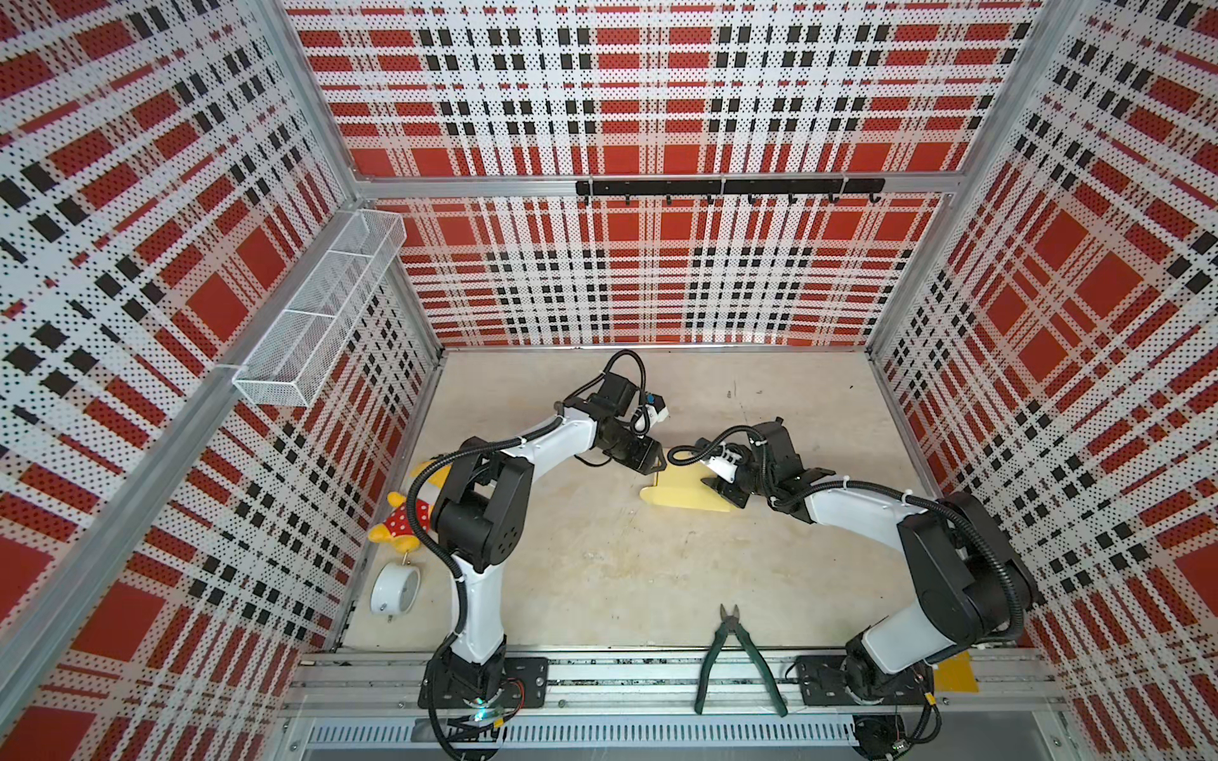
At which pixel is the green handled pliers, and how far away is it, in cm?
(729, 623), 80.3 cm
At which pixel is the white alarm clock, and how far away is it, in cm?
(396, 588), 77.8 cm
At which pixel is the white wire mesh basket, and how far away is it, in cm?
(326, 305), 78.1 cm
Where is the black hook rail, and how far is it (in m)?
(586, 190), 0.895 m
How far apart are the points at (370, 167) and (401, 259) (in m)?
0.206
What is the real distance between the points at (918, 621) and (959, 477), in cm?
56.0
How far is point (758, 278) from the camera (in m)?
1.128
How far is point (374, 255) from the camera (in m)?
0.811
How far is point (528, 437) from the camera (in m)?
0.600
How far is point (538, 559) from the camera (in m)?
0.888
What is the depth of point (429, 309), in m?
1.171
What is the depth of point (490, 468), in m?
0.569
